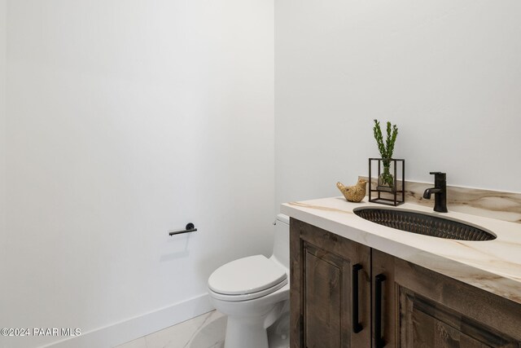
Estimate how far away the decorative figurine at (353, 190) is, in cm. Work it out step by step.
Endpoints: (336, 185), (367, 185)
True span ≈ 14.5 cm
Apparent span = 367 - 336 = 31 px
Focal length ≈ 240 px
Distance from the camera = focal length * true span / apparent span = 240 * 14.5 / 31 = 112.3 cm
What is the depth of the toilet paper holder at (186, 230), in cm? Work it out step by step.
Endpoints: (168, 234), (197, 228)
True span ≈ 20.2 cm
Apparent span = sqrt((197 - 168)^2 + (234 - 228)^2) = 30 px
Distance from the camera = focal length * true span / apparent span = 240 * 20.2 / 30 = 161.6 cm
